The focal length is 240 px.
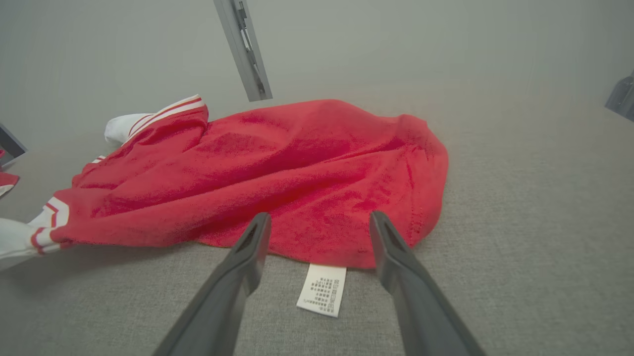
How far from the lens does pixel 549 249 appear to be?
0.148 metres

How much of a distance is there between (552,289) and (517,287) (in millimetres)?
18

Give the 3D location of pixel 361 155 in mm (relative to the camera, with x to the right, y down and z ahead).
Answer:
(38, -37, 208)

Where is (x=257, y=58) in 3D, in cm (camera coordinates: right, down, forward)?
(-16.1, -38.3, 66.2)

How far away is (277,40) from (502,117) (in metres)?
0.574

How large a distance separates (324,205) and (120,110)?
3.026 ft

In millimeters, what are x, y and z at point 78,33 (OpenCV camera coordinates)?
(-649, -451, 626)

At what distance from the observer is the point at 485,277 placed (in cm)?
14.3

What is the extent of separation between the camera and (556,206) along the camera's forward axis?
0.550 ft

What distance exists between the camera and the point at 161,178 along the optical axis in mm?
201

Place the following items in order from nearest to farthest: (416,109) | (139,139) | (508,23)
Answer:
1. (139,139)
2. (416,109)
3. (508,23)

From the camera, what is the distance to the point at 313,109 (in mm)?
221

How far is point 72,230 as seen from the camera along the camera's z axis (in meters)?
0.177

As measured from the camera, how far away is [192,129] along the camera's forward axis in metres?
0.278

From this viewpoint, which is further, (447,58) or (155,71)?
(155,71)

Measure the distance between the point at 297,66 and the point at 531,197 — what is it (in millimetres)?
644

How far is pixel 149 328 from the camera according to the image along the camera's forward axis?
156 millimetres

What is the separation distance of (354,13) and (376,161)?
0.550m

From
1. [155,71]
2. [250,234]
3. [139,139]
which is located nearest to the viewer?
[250,234]

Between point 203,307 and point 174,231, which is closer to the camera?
point 203,307

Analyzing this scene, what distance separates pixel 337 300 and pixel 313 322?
19 mm

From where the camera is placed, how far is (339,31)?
598 millimetres

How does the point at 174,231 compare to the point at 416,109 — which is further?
the point at 416,109
